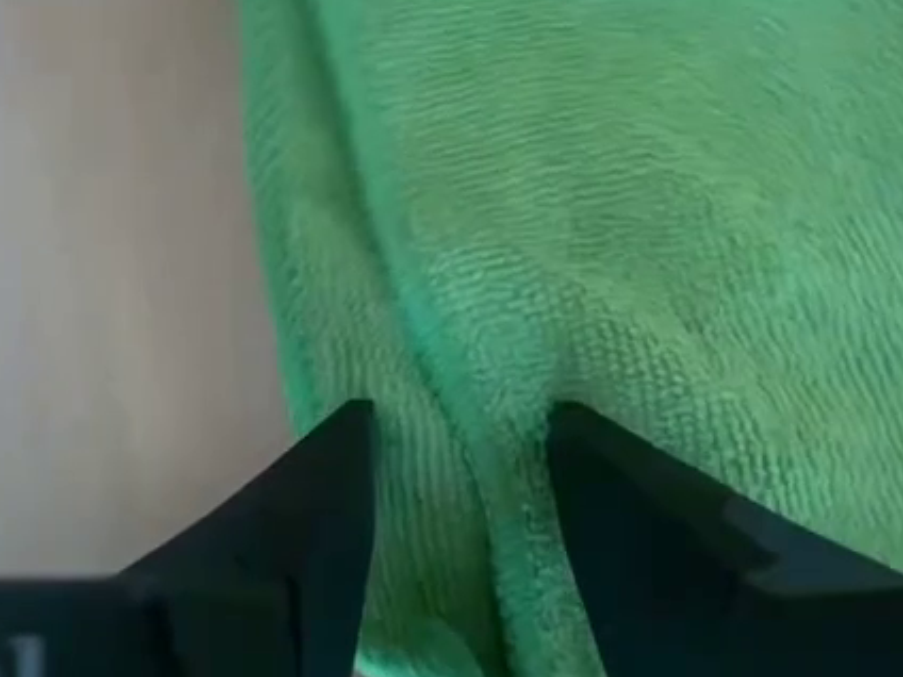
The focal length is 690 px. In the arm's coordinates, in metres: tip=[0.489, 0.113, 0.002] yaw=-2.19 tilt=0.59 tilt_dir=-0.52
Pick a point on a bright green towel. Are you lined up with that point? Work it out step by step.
Bright green towel: at (676, 173)
Where the gripper would land: (477, 439)
Gap right in the image: about 0.034 m
Gap up in the image: about 0.044 m
Image right, in the arm's axes = (cos(yaw), sin(yaw)) = (cos(-2.19), sin(-2.19)) = (-0.580, -0.814)
Image up, in the arm's axes = (-sin(yaw), cos(yaw)) = (0.814, -0.580)
Move = gap right * image right + gap up * image up = 0.034 * (-0.580, -0.814) + 0.044 * (0.814, -0.580) = (0.016, -0.053) m
New position = tip + move = (0.489, 0.113) + (0.016, -0.053) = (0.505, 0.060) m
Distance to move = sqrt(0.016^2 + (-0.053)^2) = 0.055 m
Lined up (within 0.02 m)? 0.055 >= 0.02, so no
